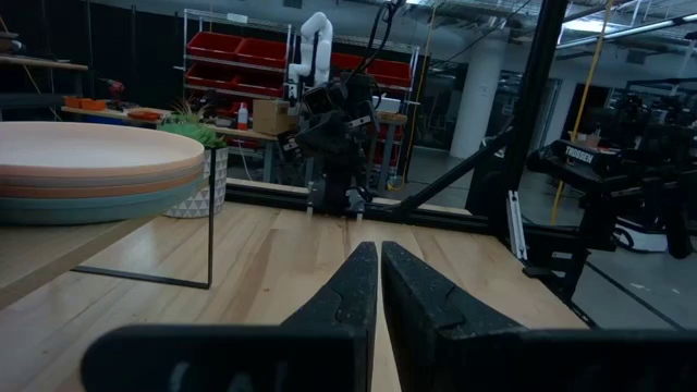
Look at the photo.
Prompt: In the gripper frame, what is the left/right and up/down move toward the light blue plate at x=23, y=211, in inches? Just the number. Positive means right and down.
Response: (-8.5, 1.0)

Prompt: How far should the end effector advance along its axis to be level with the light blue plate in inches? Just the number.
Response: 4.2

